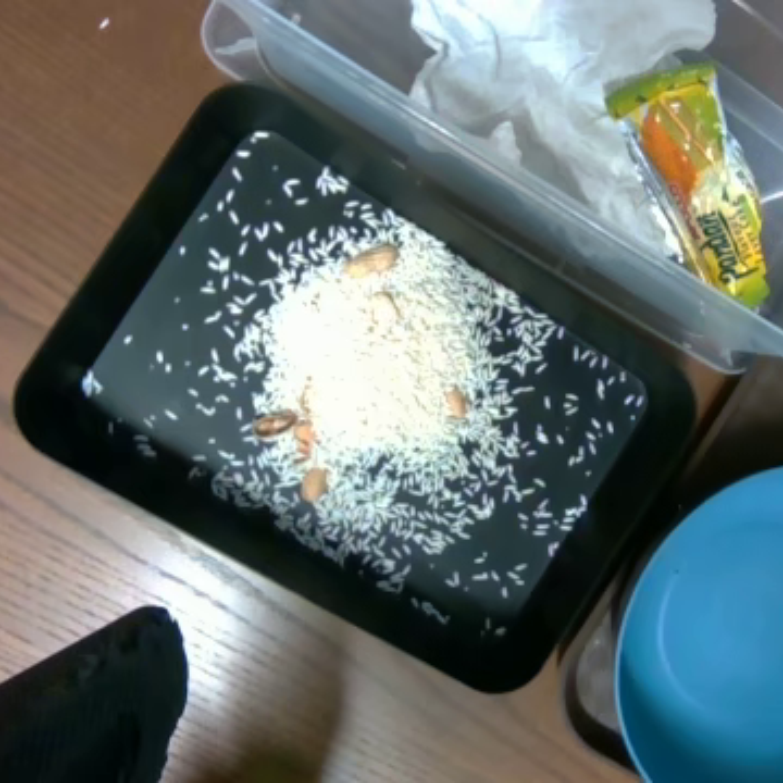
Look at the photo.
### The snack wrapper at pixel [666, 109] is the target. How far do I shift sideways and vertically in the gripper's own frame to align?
78 millimetres to the right, 46 millimetres up.

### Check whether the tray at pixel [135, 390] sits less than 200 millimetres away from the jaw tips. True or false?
False.

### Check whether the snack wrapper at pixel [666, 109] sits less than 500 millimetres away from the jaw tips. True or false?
True.

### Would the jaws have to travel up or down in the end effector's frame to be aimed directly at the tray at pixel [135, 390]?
Down.

